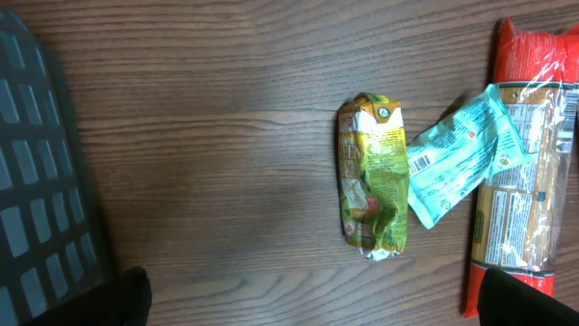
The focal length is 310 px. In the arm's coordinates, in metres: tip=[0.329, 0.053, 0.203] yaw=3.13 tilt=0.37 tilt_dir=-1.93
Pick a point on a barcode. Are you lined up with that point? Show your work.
Barcode: pixel (565, 131)
Where the gripper would land: (281, 184)
Error right in the image ≈ 0.265 m
Error up in the image ≈ 0.053 m
Image right, in the arm's axes = (cos(yaw), sin(yaw)) = (cos(3.13), sin(3.13)) = (-1.000, 0.012)
Image up, in the arm's axes = (-sin(yaw), cos(yaw)) = (-0.012, -1.000)
Move = error right × image right + error up × image up = 0.265 × (-1.000, 0.012) + 0.053 × (-0.012, -1.000) = (-0.266, -0.050) m
Goal = tip + move = (0.329, 0.053) + (-0.266, -0.050) = (0.063, 0.003) m
Distance to move = √((-0.266)² + (-0.050)²) = 0.271 m
Lined up (within 0.02 m)? 0.271 ≥ 0.02, so no
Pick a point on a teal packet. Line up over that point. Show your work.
Teal packet: pixel (469, 148)
Where the gripper would land: (281, 184)
Error right in the image ≈ 0.174 m
Error up in the image ≈ 0.037 m
Image right, in the arm's axes = (cos(yaw), sin(yaw)) = (cos(3.13), sin(3.13)) = (-1.000, 0.012)
Image up, in the arm's axes = (-sin(yaw), cos(yaw)) = (-0.012, -1.000)
Move = error right × image right + error up × image up = 0.174 × (-1.000, 0.012) + 0.037 × (-0.012, -1.000) = (-0.174, -0.035) m
Goal = tip + move = (0.329, 0.053) + (-0.174, -0.035) = (0.155, 0.018) m
Distance to move = √((-0.174)² + (-0.035)²) = 0.177 m
Lined up to begin with (within 0.02 m)? 0.177 ≥ 0.02, so no
